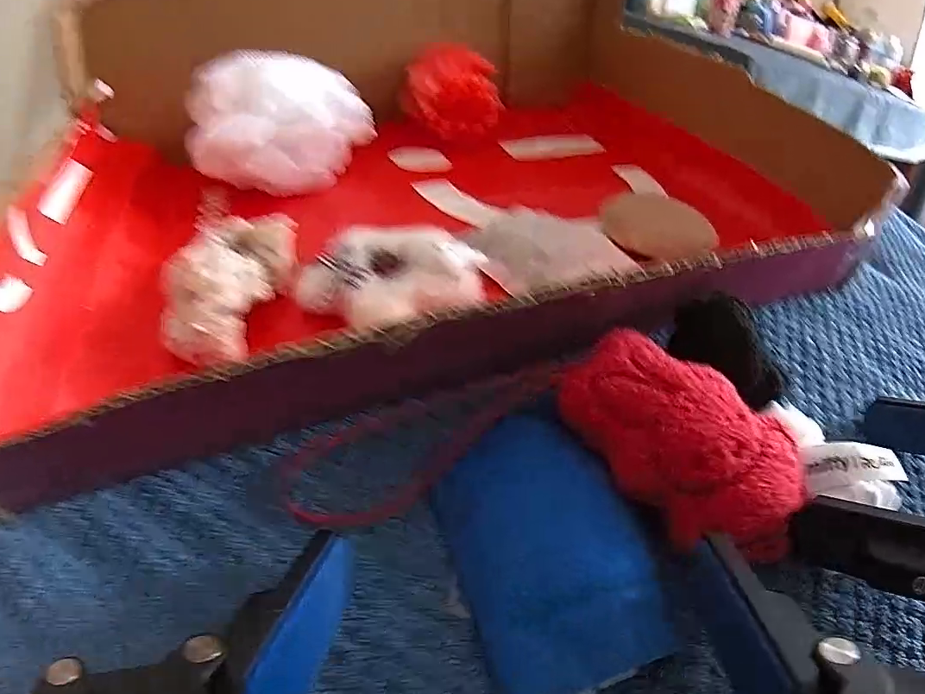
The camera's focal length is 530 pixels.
I need to know whether the folded blue cloth at pixel 553,562 is too wide for fingers that open to 9 centimeters. Is it? -> Nope
quick depth q: does the red pompom at pixel 449,87 need to go farther from the cam or closer to the cam to get to the printed tag? -> Closer
When the red knitted soft toy is moved to the white fluffy ball, does it go right or left in the photo? -> Left
To get to the cardboard tray at pixel 385,368, must the printed tag move right or left in the picture? -> Left
Express, in the camera's frame, the shift needed to bring the folded blue cloth at pixel 553,562 to the location of the cardboard tray at pixel 385,368: left/right, up/down, forward/back. -> 4.1 centimeters to the left, then 4.4 centimeters up, then 1.4 centimeters forward
Relative to where the folded blue cloth at pixel 553,562 is in the frame, is the white fluffy ball up or down? -> Up
Compared with the red pompom at pixel 449,87, which side is the red knitted soft toy on in the image, left or right? -> Right
Given the cardboard tray at pixel 385,368, is the black pompom at pixel 726,346 left or right of it in the image? -> Right
